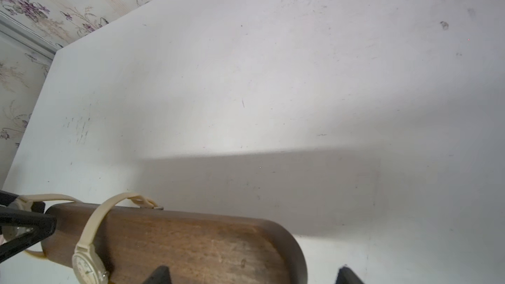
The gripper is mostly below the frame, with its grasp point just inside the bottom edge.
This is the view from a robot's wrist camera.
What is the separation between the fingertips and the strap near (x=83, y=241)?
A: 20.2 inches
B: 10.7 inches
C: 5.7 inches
C
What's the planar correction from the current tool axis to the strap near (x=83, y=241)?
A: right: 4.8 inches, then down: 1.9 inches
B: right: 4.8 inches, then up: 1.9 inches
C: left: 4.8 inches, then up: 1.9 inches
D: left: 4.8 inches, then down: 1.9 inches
D
